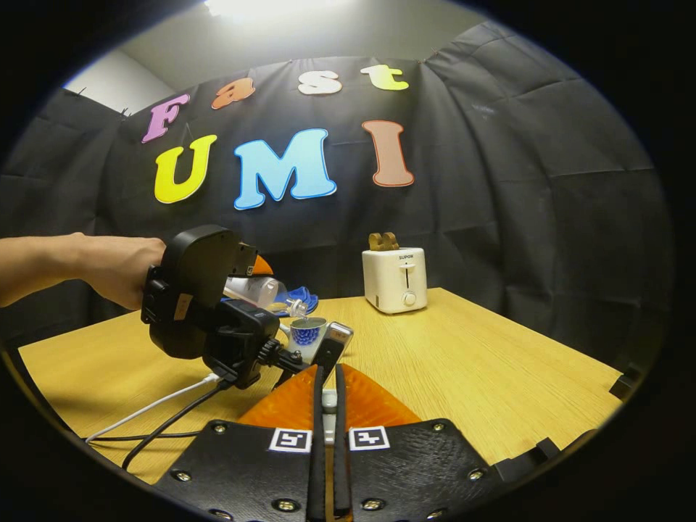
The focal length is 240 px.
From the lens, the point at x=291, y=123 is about 29 in away.
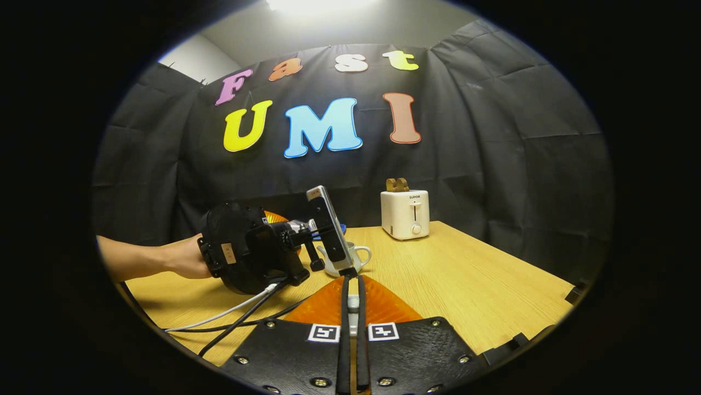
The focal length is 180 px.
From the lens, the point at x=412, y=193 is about 20 in away.
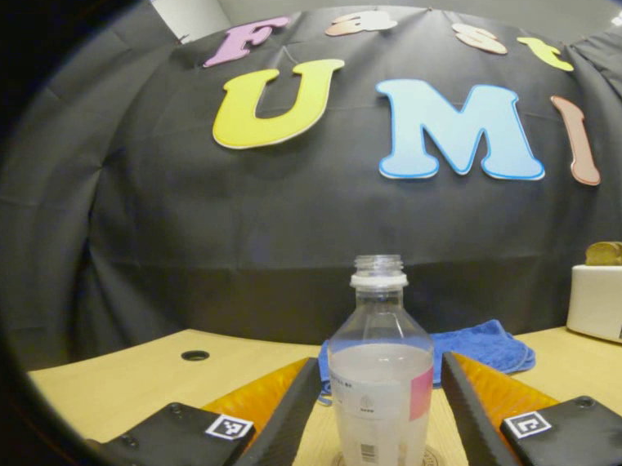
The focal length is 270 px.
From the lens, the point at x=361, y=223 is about 20 in away.
